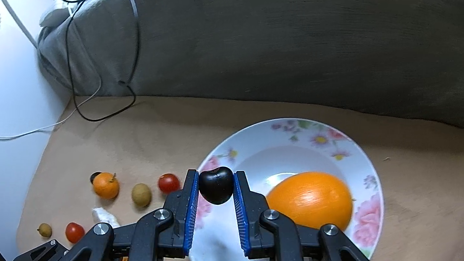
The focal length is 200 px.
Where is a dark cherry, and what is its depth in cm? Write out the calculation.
Position in the image: (216, 189)
Edge pixels: (215, 168), (217, 205)
Size in pixels = √((217 − 215)² + (205 − 168)²) = 37 px
Physical size ≈ 2.3 cm
Distance from the camera = focal length × physical size ÷ size in pixels = 200 × 2.3 ÷ 37 = 12.4 cm
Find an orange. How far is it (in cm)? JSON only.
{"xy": [309, 200], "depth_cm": 11.0}
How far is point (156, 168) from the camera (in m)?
0.241
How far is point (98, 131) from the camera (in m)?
0.325
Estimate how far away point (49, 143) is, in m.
0.373
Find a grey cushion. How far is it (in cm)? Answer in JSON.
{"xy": [276, 19], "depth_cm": 14.6}
